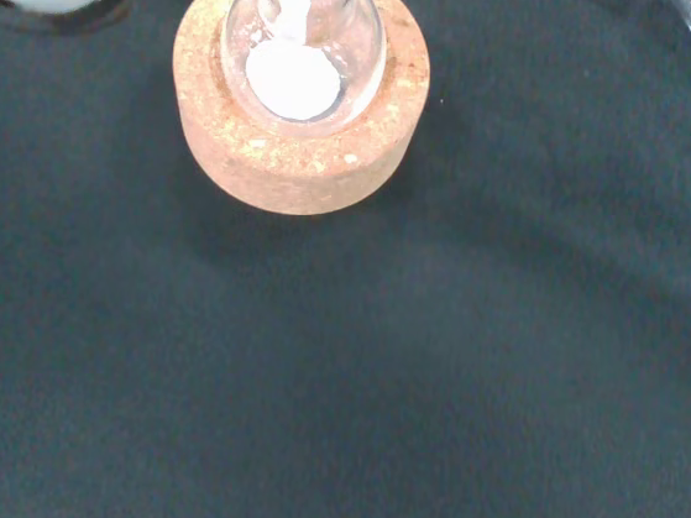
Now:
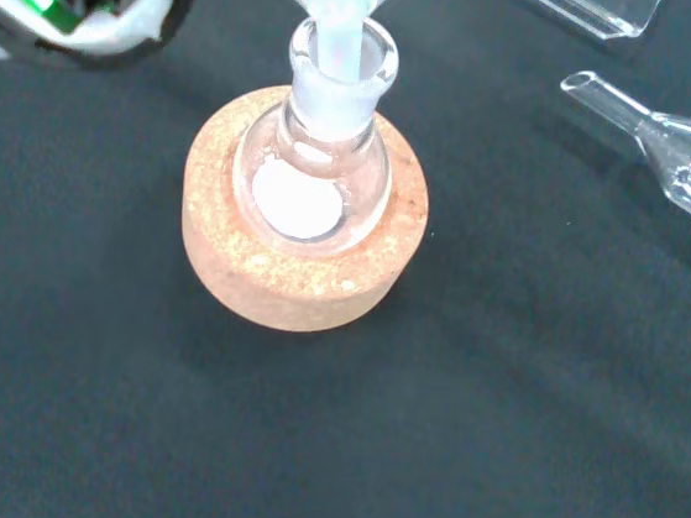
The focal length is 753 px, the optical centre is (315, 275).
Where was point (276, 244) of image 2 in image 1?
[274, 126]
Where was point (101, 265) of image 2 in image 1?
[105, 168]
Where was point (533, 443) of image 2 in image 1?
[559, 301]
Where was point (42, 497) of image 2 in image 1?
[76, 395]
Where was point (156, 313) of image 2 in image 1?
[165, 211]
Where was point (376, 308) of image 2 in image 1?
[388, 182]
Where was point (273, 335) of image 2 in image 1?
[285, 221]
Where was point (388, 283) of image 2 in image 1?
[395, 154]
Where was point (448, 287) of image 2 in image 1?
[461, 154]
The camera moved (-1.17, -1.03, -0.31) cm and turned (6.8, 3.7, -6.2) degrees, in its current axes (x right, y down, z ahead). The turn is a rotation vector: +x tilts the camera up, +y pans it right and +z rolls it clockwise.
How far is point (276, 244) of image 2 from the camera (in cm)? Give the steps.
Match in image 1: (274, 126)
Lens distortion: small
With the camera's turn undone = (274, 126) rotated by (-6.8, -3.7, 6.2) degrees = (238, 210)
Parallax in x = 238 - 276 = -38 px
Pixels from centre = 238 - 315 = -77 px
Depth = (focal length · move right - pixels from centre · move ahead) / parallax = (753 · (-1.17) - (-77) · (-0.31)) / (-38) = (-881.01 - 23.87) / (-38) = -904.88 / (-38) = 23.8 cm
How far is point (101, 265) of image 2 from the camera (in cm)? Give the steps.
Match in image 1: (105, 168)
Lens distortion: small
With the camera's turn undone = (105, 168) rotated by (-6.8, -3.7, 6.2) degrees = (63, 232)
Parallax in x = 63 - 101 = -38 px
Pixels from centre = 63 - 315 = -252 px
Depth = (focal length · move right - pixels from centre · move ahead) / parallax = (753 · (-1.17) - (-252) · (-0.31)) / (-38) = (-881.01 - 78.12) / (-38) = -959.13 / (-38) = 25.2 cm
